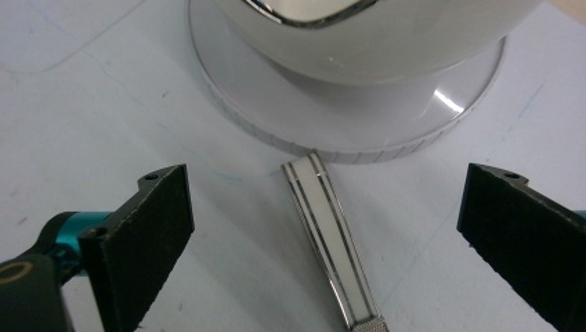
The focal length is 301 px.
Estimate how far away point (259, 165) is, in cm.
14.9
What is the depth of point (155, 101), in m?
0.157
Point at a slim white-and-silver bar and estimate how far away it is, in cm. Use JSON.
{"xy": [328, 235], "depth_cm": 12.4}
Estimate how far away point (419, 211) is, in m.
0.144
